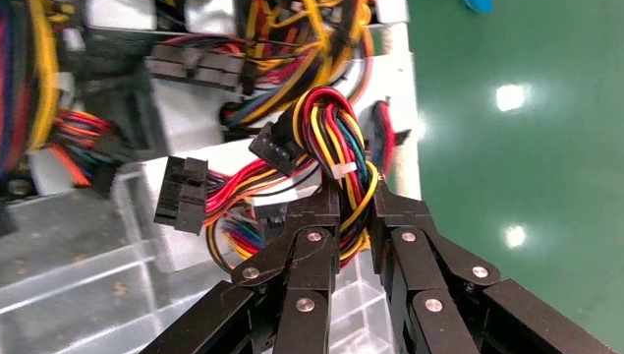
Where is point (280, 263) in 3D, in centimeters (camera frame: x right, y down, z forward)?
(-0.8, 2.2, 11.1)

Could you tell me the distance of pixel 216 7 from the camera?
257 millimetres

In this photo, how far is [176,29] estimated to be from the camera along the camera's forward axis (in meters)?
0.249

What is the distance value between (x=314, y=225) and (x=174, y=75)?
158 millimetres

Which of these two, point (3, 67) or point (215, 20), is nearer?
point (3, 67)

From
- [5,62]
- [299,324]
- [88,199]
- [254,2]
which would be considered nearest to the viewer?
[299,324]

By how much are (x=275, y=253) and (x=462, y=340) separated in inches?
2.08

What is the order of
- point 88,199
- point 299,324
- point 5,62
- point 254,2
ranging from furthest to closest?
point 88,199 > point 254,2 > point 5,62 > point 299,324

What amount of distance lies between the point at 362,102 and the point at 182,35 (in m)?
0.140

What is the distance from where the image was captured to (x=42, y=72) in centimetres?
18.7

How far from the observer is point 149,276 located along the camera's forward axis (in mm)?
395

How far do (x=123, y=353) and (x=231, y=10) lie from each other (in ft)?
1.040

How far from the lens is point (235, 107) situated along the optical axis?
27.7 cm

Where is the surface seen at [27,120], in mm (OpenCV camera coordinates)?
(-125, -25, 191)

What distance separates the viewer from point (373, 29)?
0.330 metres

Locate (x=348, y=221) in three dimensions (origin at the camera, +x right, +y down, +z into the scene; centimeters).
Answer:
(1.3, 1.5, 14.8)

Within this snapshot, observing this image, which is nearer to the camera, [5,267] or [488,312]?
[488,312]

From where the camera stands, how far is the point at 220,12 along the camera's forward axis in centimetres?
25.8

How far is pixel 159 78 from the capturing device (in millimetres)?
250

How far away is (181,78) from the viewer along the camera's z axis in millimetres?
247

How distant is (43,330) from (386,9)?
377mm

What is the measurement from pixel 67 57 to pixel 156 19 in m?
0.053

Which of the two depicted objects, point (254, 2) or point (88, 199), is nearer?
point (254, 2)
